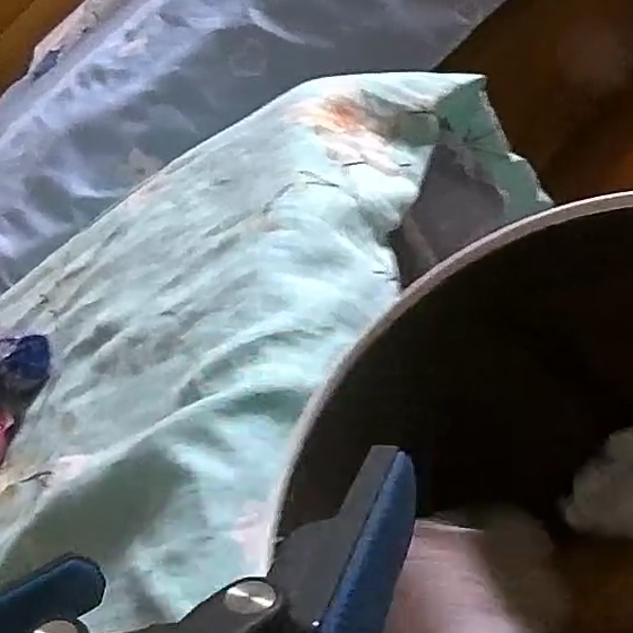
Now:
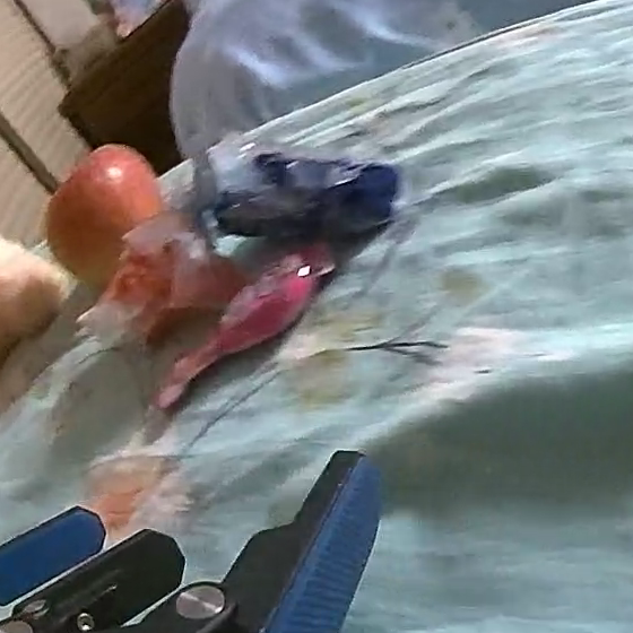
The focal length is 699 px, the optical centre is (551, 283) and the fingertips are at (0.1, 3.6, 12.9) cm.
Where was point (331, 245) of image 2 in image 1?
[11, 404]
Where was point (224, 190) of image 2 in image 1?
out of view
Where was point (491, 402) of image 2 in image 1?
[49, 513]
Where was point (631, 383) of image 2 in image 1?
[104, 489]
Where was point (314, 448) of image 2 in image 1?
out of view
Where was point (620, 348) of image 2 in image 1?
[103, 464]
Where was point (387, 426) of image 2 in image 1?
[14, 538]
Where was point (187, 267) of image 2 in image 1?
out of view
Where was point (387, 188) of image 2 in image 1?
[40, 352]
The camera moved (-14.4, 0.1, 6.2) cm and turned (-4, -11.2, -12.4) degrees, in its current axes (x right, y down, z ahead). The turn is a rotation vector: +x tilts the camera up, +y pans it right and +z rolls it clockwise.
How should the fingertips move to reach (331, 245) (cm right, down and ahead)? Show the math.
Match in image 1: (11, 404)
Lens distortion: too large to triangulate
Depth ≈ 29.6 cm
Right of the camera ≈ -9.7 cm
Down from the camera ≈ -1.7 cm
From the fingertips = (right, down, depth) - fingertips = (-9.7, -1.7, 29.6) - (0.1, 3.6, 12.9) = (-9.8, -5.3, 16.7) cm
Would the fingertips close on that exact spot? no
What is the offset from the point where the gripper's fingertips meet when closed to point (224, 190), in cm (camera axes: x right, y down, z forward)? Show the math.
Match in image 1: out of view, so can't triangulate
Depth ≈ 28.9 cm
Right of the camera ≈ -14.8 cm
Down from the camera ≈ -4.2 cm
From the fingertips = (right, down, depth) - fingertips = (-14.8, -4.2, 28.9) - (0.1, 3.6, 12.9) = (-14.9, -7.8, 16.0) cm
Would the fingertips close on that exact spot? no
